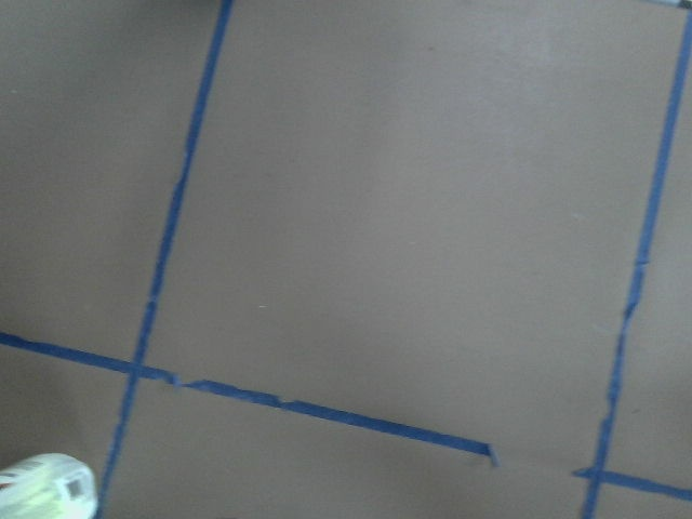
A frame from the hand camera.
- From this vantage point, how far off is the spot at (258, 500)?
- Estimated at 41.0 centimetres.
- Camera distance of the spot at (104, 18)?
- Looks like 43.8 centimetres.
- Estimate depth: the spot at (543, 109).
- It's about 42.8 centimetres away.
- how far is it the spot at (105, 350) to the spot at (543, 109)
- Somewhere around 42.4 centimetres.
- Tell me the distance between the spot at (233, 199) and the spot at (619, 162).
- It's about 33.0 centimetres.
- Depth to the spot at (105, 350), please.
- It's roughly 41.9 centimetres from the lens.
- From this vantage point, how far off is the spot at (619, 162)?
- 42.5 centimetres.
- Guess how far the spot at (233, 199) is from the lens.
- Approximately 42.6 centimetres.
